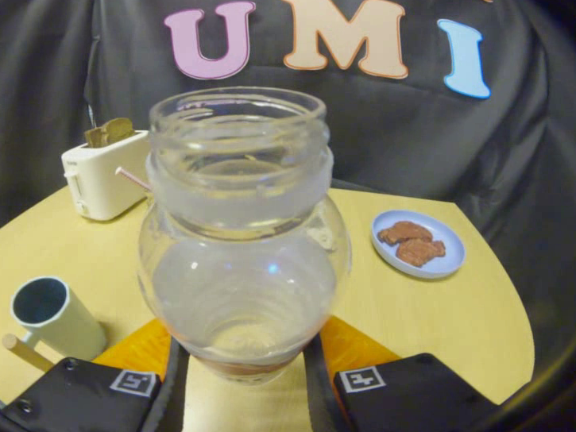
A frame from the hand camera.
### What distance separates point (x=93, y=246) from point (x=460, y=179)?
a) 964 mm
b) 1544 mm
a)

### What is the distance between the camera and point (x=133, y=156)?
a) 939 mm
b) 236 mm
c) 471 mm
c)

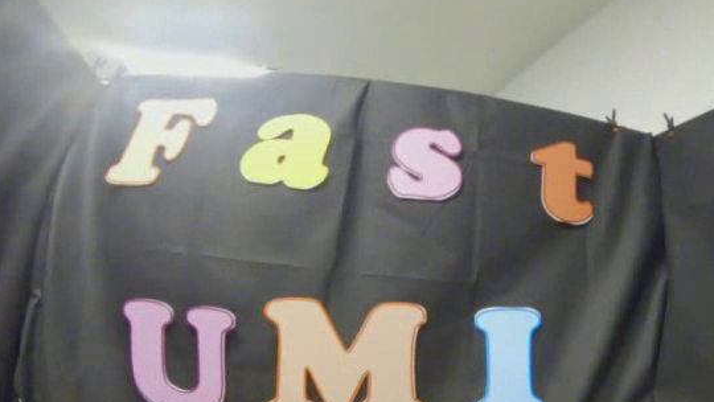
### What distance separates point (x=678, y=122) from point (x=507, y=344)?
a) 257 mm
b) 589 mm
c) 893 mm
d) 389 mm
c)

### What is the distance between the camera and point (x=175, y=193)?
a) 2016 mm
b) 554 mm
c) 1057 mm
c)

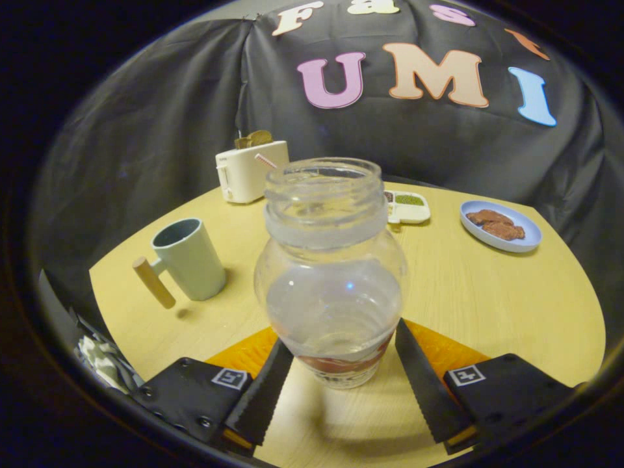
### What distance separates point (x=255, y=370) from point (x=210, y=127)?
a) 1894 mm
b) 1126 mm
b)

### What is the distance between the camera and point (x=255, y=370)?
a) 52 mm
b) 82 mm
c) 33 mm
b)

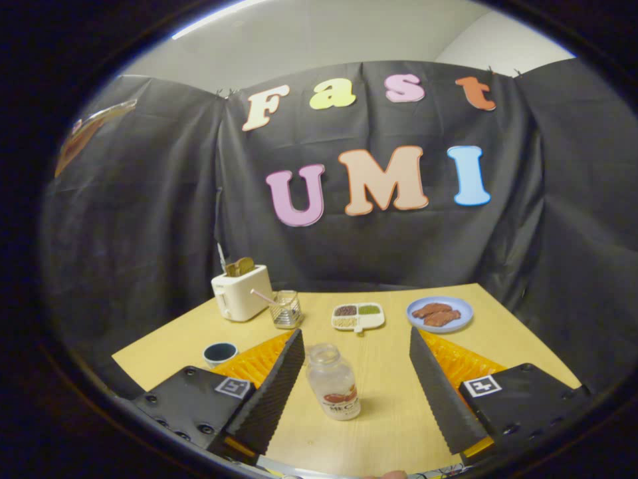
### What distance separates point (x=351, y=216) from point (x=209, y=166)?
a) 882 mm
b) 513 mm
a)

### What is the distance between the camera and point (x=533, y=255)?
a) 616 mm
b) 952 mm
a)

